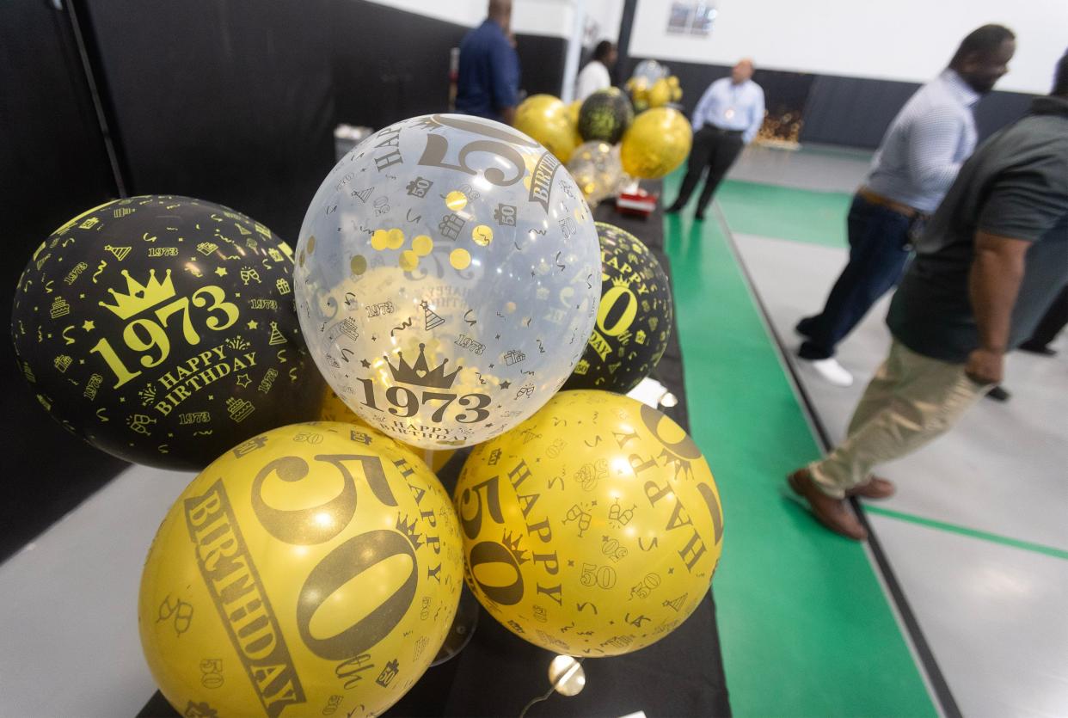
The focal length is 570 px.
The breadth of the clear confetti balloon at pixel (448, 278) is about 28.3 centimetres.
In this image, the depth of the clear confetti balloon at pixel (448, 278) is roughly 51.5 centimetres.
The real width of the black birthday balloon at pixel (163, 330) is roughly 27.8 centimetres.
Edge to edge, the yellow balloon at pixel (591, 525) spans 27.4 centimetres.
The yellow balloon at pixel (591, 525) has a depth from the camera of 58.0 centimetres.
